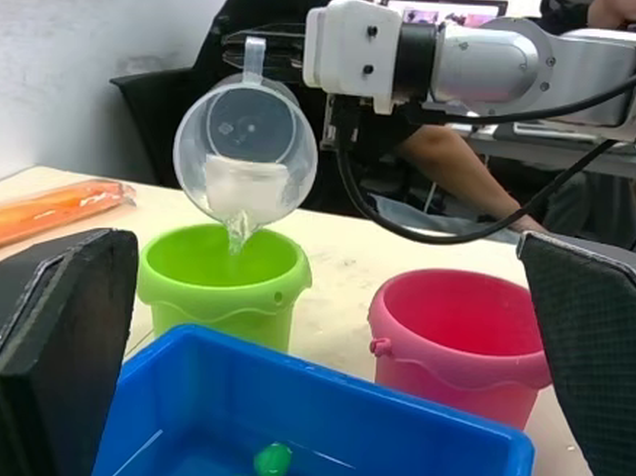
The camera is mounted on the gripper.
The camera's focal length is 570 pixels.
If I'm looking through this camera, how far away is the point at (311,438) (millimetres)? 292mm.
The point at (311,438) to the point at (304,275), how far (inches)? 4.4in.
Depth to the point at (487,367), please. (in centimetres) 29.0cm.
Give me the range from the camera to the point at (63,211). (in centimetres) 67.6cm.
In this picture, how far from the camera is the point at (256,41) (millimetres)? 366mm.
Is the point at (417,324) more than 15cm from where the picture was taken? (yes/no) Yes.
